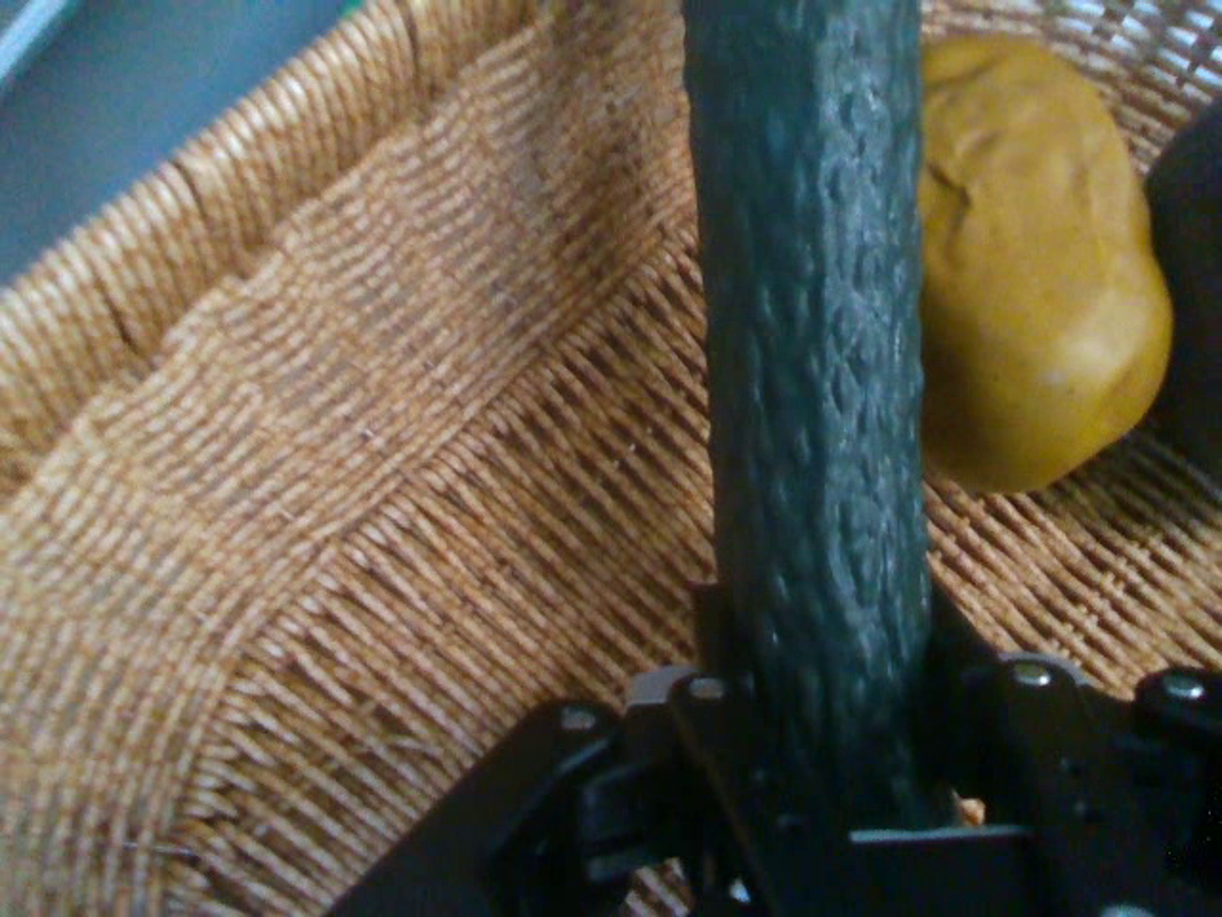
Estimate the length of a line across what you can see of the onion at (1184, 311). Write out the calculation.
Actual size ≈ 6.1 cm
Opposite edges: (1184, 128), (1184, 449)
Size in pixels = 449 - 128 = 321 px
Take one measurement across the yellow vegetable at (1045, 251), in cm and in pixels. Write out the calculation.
Actual size ≈ 8.4 cm
Opposite edges: (1042, 47), (1049, 484)
Size in pixels = √((1049 - 1042)² + (484 - 47)²) = 437 px
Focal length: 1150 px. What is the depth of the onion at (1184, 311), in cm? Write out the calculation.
Distance from the camera = focal length · actual size / size in pixels = 1150 · 6.1 / 321 = 21.9 cm
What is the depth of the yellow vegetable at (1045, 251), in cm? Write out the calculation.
Distance from the camera = focal length · actual size / size in pixels = 1150 · 8.4 / 437 = 22.1 cm
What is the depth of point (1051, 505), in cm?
25.1
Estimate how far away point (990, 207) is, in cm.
20.5
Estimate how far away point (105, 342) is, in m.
0.178
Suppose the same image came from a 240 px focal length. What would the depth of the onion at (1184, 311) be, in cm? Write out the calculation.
Distance from the camera = focal length · actual size / size in pixels = 240 · 6.1 / 321 = 4.6 cm
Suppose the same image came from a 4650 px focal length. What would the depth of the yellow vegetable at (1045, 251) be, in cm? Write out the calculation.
Distance from the camera = focal length · actual size / size in pixels = 4650 · 8.4 / 437 = 89.4 cm
